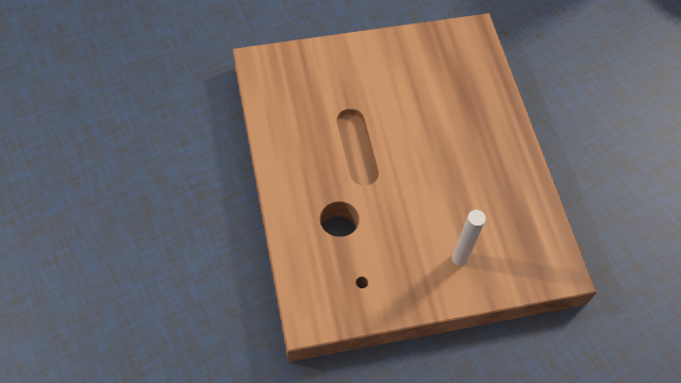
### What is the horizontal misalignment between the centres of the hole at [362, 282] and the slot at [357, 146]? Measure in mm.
59 millimetres.

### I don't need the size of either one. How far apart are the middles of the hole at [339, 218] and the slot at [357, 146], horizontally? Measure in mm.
34 millimetres.

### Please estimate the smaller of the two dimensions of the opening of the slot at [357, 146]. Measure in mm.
12 millimetres.

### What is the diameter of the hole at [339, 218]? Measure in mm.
15 millimetres.

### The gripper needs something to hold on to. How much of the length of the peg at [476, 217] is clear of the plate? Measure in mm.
34 millimetres.

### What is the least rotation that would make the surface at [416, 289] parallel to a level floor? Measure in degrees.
0 deg.

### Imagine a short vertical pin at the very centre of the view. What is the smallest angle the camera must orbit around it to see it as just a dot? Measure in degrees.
29 deg.

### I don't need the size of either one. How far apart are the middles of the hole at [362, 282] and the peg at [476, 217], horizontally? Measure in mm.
38 millimetres.

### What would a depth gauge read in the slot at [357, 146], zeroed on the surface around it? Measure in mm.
4 millimetres.

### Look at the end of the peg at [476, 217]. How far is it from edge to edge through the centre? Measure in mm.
6 millimetres.

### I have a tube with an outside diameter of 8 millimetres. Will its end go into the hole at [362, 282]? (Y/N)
N.

